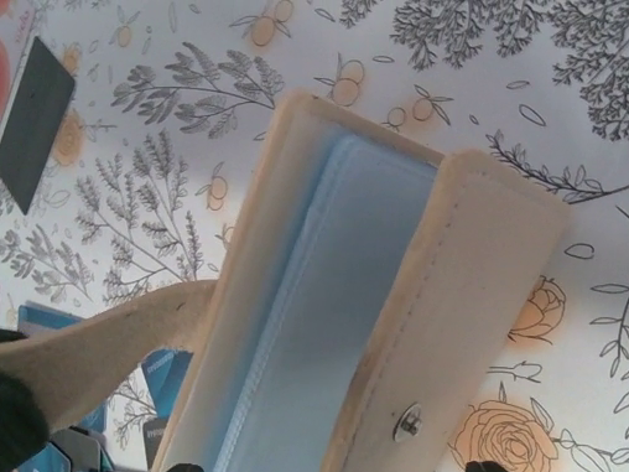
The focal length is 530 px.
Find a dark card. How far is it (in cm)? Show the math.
Location: (46, 81)
Edge pixels: (9, 191), (56, 57)
Apparent size = sqrt((56 - 9)**2 + (191 - 57)**2) = 142 px
Real size ~ 8.3 cm
Distance from the camera = focal length * real size / apparent size = 530 * 8.3 / 142 = 31.0 cm
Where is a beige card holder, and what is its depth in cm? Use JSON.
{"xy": [492, 223], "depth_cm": 9.9}
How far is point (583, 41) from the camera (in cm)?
13.5
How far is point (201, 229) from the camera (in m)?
0.219
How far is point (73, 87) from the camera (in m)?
0.271
